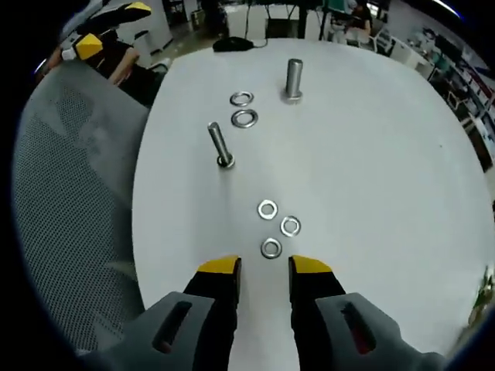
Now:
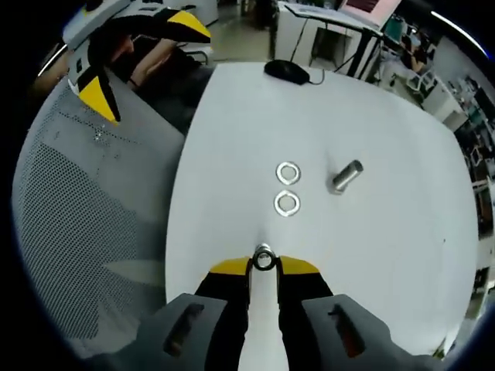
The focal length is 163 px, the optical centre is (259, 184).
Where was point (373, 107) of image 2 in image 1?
[320, 52]
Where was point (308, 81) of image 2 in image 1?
[252, 46]
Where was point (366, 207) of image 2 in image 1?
[333, 111]
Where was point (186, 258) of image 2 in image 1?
[149, 199]
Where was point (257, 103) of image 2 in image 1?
[209, 69]
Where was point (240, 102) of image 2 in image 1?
[194, 73]
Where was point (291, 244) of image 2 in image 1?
[257, 150]
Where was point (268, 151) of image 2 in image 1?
[221, 92]
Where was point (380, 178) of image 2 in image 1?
[341, 91]
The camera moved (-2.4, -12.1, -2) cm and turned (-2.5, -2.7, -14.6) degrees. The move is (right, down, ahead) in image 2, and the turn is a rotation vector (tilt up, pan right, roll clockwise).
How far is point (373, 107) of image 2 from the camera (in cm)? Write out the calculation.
In image 1: (320, 52)
Lens distortion: too large to triangulate
Estimated depth ≈ 30.7 cm
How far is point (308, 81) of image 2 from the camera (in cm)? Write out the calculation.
In image 1: (252, 46)
Lens distortion: too large to triangulate
Estimated depth ≈ 31.5 cm
